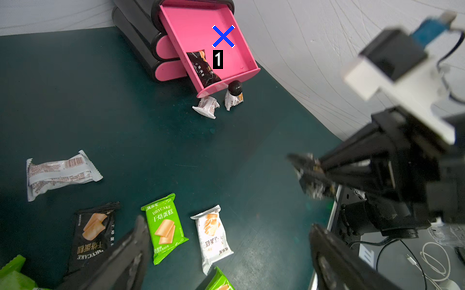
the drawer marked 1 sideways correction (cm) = left 1.5
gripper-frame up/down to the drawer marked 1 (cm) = up 11.8
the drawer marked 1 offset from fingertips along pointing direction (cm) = 36.4
